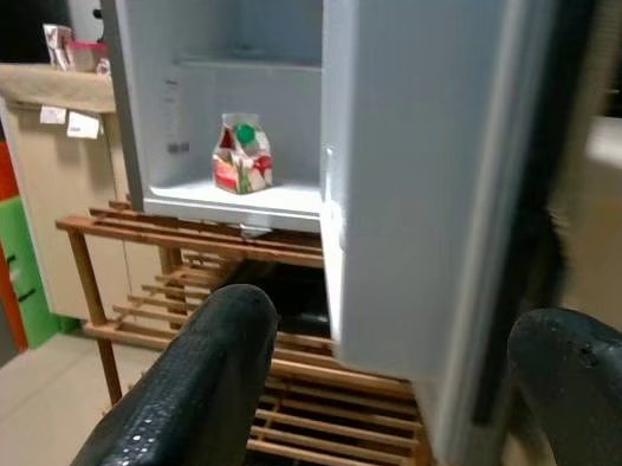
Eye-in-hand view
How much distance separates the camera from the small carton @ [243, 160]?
71.2 centimeters
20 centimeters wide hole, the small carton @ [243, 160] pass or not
yes
